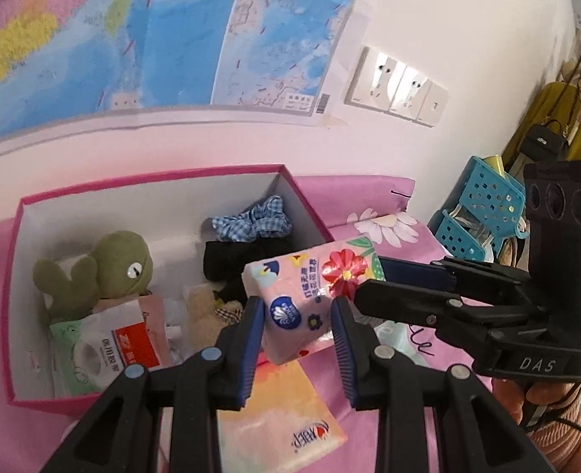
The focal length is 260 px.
Question: How much farther into the scene does the spot at (243, 214) lie than the spot at (310, 262) (cm)?
Answer: Approx. 16.7 cm.

Question: Which object, the spot at (94, 336) or the spot at (493, 129), has more distance to the camera?
Answer: The spot at (493, 129).

Question: Does the camera see the spot at (379, 186) from a shorter distance than the spot at (362, 265)?
Answer: No.

